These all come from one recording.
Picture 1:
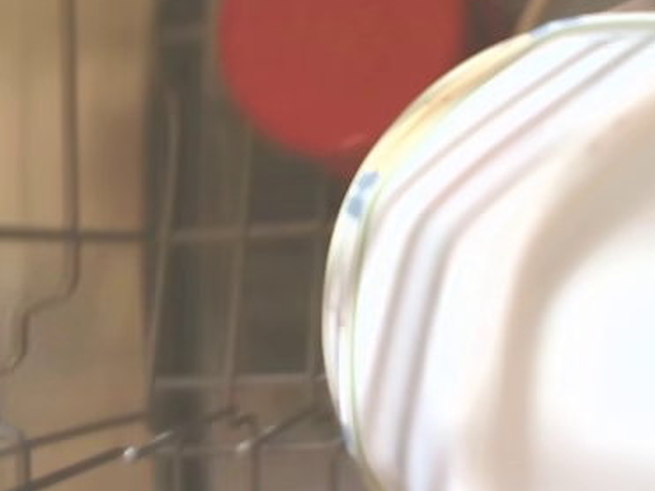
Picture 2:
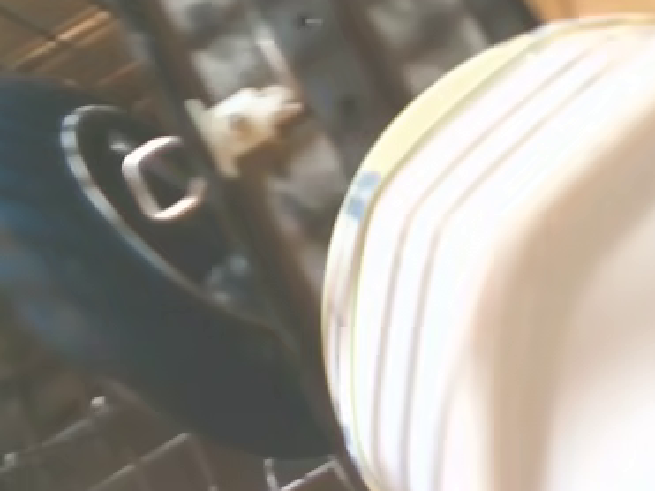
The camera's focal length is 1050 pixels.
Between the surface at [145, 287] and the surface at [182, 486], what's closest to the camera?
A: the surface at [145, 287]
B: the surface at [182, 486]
A
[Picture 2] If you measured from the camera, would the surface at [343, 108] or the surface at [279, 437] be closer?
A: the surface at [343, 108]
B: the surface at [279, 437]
A
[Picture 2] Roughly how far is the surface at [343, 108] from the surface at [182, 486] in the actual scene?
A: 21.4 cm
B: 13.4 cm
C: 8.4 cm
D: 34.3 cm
D
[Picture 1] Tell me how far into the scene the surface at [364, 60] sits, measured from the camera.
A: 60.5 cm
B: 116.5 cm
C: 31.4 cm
C
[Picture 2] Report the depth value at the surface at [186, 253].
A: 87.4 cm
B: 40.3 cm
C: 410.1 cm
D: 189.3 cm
B
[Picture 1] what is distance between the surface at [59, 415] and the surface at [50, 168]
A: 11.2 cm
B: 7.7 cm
A
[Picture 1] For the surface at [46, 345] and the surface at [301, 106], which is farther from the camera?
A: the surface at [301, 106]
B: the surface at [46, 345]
B
